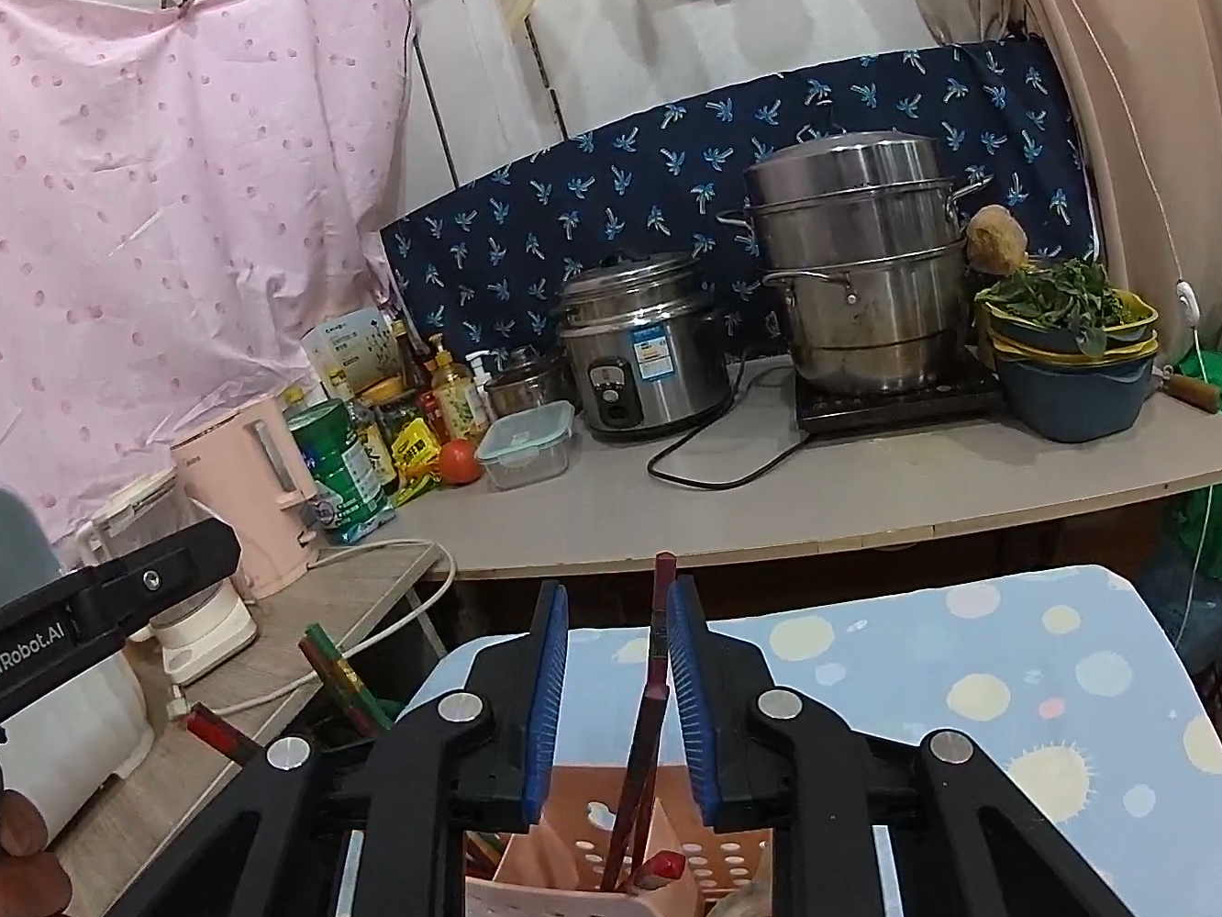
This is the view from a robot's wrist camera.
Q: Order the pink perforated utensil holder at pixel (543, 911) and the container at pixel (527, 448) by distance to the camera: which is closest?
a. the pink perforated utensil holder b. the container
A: a
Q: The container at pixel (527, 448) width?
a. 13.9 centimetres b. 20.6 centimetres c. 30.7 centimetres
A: a
